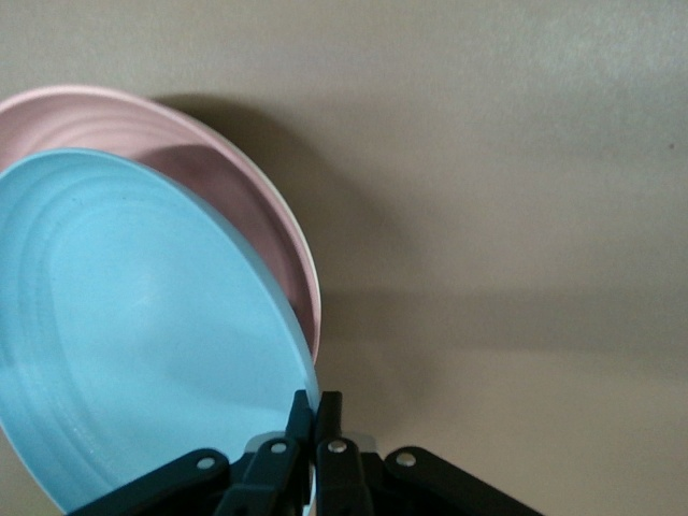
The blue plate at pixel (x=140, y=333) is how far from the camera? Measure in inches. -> 7.8 inches
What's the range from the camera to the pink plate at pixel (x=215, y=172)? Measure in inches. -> 7.8 inches
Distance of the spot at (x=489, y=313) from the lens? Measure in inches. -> 8.8 inches
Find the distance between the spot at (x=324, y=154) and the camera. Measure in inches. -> 8.2 inches
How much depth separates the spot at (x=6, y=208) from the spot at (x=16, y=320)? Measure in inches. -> 1.2 inches
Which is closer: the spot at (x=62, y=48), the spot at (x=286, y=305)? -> the spot at (x=286, y=305)
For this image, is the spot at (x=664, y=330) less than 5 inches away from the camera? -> no
